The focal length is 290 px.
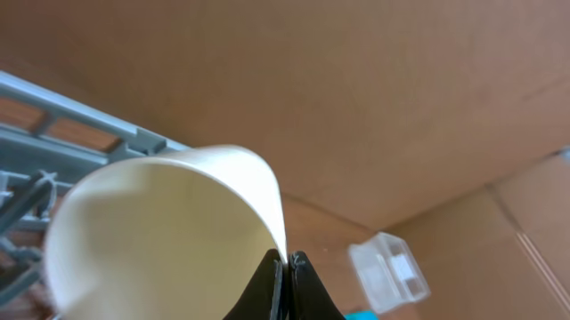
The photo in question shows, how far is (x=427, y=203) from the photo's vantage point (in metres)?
1.10

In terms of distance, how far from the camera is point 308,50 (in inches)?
13.75

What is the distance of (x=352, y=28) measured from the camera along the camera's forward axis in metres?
0.34

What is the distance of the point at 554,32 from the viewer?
0.42 m

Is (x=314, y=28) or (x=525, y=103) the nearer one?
(x=314, y=28)

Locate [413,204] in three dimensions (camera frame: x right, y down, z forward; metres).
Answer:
(0.467, 0.160, 1.053)

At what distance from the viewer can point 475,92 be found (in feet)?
1.66

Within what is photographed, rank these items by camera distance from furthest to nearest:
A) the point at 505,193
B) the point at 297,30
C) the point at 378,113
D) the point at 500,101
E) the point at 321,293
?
the point at 505,193 → the point at 500,101 → the point at 378,113 → the point at 297,30 → the point at 321,293

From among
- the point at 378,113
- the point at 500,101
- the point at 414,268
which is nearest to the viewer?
the point at 378,113

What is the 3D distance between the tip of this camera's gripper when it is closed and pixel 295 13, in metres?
0.29

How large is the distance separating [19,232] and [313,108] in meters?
0.35

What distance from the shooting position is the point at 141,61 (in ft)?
1.03

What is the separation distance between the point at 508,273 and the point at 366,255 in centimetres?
63.7

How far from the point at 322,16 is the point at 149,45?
0.620ft

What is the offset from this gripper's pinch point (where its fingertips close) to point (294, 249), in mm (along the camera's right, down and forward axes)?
(18, 142, 478)

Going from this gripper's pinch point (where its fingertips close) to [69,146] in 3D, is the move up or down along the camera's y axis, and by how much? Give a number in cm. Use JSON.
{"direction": "up", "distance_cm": 4.5}

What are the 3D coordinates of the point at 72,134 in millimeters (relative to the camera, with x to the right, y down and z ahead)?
(-172, -21, 231)

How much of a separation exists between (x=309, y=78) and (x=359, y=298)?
1.903ft

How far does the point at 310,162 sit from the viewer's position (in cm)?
57.8

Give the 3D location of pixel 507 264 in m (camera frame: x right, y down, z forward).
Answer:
(0.802, 0.375, 1.036)

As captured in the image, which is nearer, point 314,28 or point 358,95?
point 314,28

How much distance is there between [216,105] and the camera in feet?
1.27

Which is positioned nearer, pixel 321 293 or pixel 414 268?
pixel 321 293

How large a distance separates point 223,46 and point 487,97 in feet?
1.61

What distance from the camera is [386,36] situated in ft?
1.17

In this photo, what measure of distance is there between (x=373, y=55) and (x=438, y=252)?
1.07 meters

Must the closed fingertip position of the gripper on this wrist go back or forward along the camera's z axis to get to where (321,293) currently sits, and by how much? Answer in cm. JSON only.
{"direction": "back", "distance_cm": 3.0}
